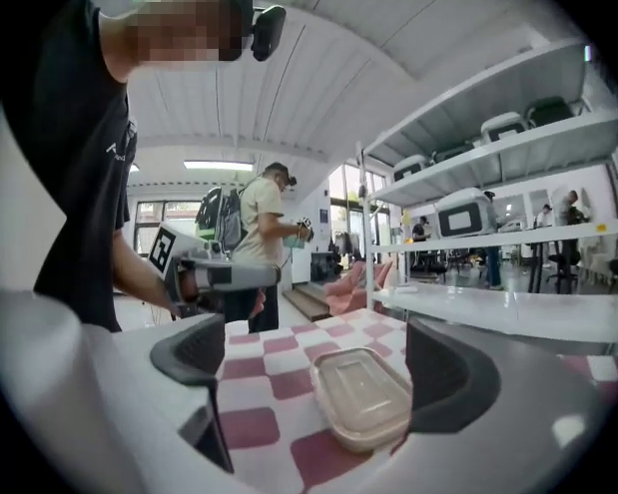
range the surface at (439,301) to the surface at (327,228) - 442 cm
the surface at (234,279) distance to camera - 17 cm
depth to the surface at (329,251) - 485 cm
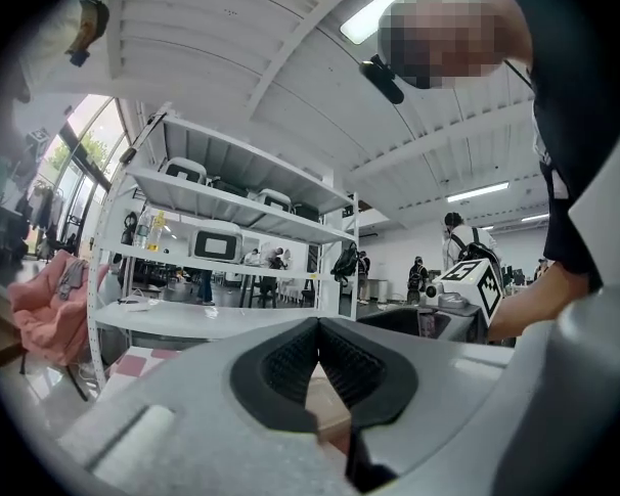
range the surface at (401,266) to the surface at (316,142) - 433 cm
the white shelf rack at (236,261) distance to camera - 92 cm
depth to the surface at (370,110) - 146 cm
